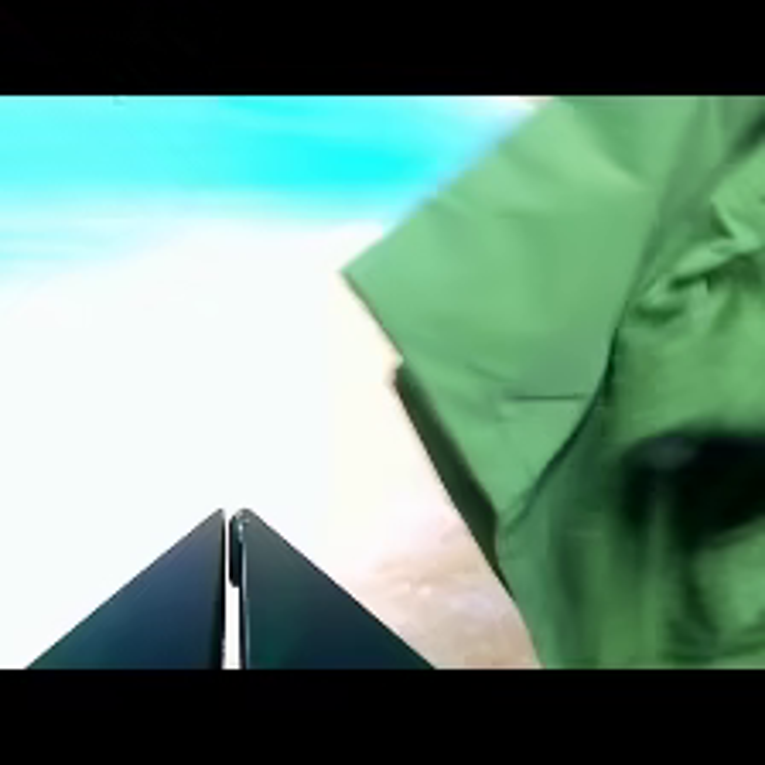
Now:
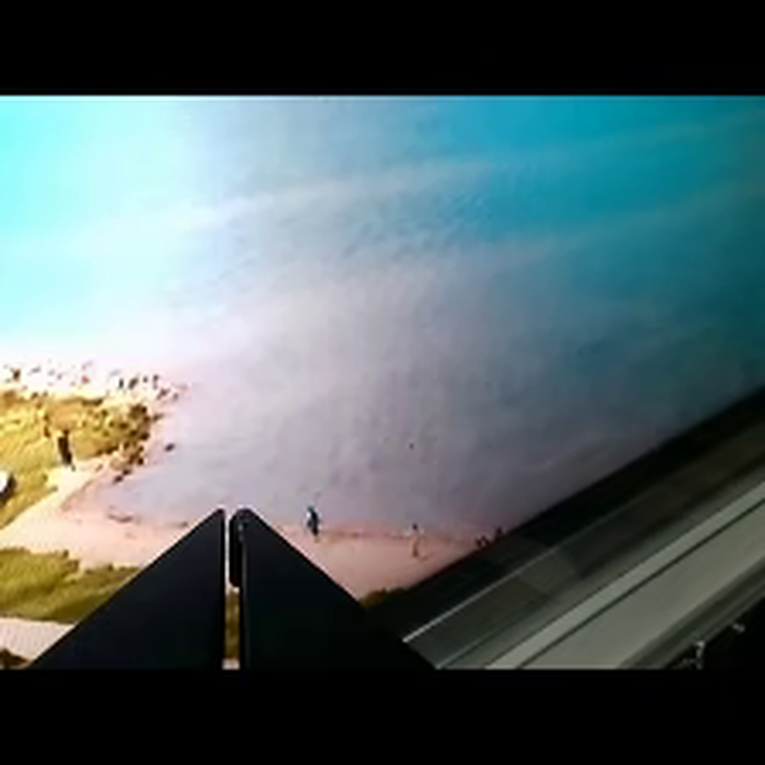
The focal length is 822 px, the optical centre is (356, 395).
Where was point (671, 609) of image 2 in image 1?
out of view
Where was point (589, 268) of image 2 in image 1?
out of view
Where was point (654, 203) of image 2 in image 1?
out of view
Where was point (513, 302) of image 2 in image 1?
out of view
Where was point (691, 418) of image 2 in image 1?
out of view
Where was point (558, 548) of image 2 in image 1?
out of view
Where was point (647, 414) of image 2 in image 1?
out of view
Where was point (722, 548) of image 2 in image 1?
out of view
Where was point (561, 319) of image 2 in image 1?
out of view
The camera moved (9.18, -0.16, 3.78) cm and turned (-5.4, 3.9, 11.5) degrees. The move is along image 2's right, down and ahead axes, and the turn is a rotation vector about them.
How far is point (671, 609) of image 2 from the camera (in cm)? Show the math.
Same point in image 1: out of view, so can't triangulate
Depth by eye ≈ 42.4 cm
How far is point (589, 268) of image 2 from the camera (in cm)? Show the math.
Same point in image 1: out of view, so can't triangulate
Depth by eye ≈ 34.7 cm
